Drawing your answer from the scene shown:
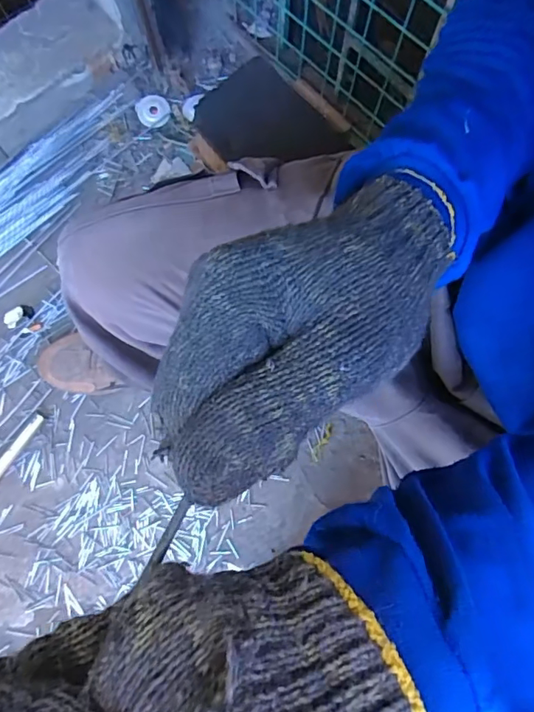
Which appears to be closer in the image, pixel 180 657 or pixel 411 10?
pixel 180 657

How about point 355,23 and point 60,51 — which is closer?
point 355,23

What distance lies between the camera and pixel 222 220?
14.92 inches

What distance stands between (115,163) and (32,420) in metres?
0.487

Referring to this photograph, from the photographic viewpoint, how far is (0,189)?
90.0 centimetres

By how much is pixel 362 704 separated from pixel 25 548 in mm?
863

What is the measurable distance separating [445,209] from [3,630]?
92.3 cm

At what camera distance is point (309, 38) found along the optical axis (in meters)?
0.796

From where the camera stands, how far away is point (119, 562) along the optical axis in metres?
0.814

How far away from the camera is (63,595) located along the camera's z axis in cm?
81.0

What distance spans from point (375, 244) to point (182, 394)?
86 millimetres

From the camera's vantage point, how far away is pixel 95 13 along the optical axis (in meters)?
0.886

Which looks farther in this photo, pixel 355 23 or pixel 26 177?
pixel 26 177

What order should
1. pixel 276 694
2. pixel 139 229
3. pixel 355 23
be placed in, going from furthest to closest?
pixel 355 23, pixel 139 229, pixel 276 694

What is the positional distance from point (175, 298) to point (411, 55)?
0.538 m

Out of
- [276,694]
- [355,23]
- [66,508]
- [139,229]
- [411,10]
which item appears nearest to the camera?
[276,694]

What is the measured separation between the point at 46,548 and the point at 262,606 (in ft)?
2.734

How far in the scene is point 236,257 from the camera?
0.545 feet

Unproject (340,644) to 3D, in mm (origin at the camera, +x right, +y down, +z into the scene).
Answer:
(17, 68, 117)

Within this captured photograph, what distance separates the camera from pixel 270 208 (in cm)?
38.3

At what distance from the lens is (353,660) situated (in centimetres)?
11.5

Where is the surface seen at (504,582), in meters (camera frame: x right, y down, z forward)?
(0.075, 0.072, 0.158)

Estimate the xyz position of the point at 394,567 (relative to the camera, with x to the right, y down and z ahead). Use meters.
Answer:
(0.037, 0.061, 0.145)
